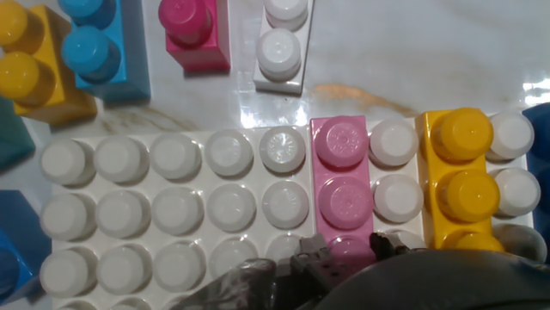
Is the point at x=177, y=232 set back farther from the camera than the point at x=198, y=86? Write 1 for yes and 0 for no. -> 0
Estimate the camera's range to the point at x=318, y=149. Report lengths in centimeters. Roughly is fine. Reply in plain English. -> Seen from the camera, the point at x=318, y=149 lies at a depth of 20 cm.
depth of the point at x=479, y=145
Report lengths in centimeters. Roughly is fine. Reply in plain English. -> The point at x=479, y=145 lies at roughly 20 cm from the camera.
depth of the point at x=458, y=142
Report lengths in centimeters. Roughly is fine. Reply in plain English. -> From the lens, the point at x=458, y=142 is about 20 cm away.
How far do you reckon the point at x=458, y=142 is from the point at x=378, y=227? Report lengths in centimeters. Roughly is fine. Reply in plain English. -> As the crow flies, the point at x=458, y=142 to the point at x=378, y=227 is 6 cm.
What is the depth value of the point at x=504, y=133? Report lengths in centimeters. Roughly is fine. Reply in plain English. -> Judging by eye, the point at x=504, y=133 is 22 cm from the camera.
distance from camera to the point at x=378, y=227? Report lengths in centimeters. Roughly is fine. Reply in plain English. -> The point at x=378, y=227 is at a depth of 23 cm.
